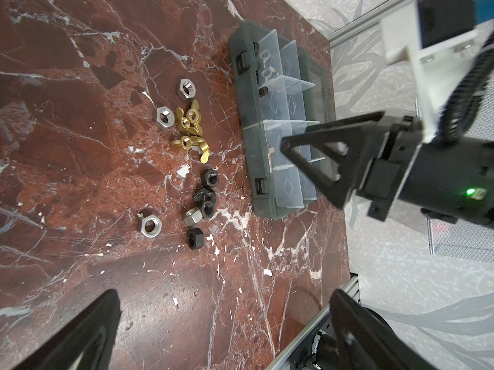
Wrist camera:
Along the tool axis, the grey organizer box at (249, 144) sits beyond the tool tip by 281 mm.
The side of the gripper that the grey organizer box at (249, 144) is on is the right.
